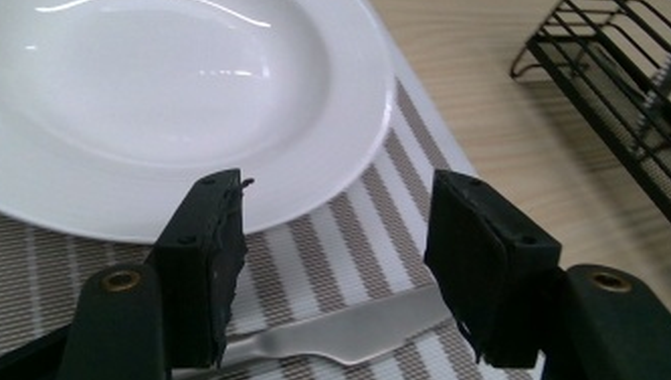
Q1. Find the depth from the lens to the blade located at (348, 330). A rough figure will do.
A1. 17 cm.

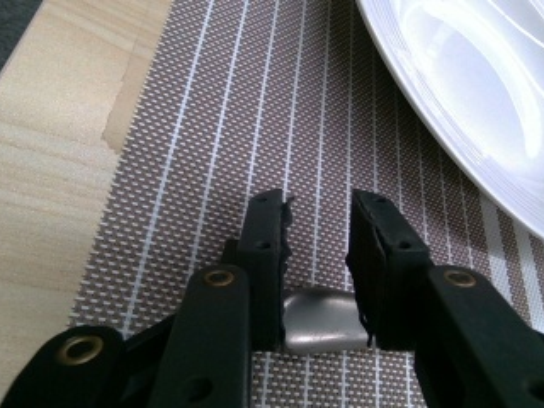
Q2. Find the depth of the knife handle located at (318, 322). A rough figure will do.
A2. 9 cm.

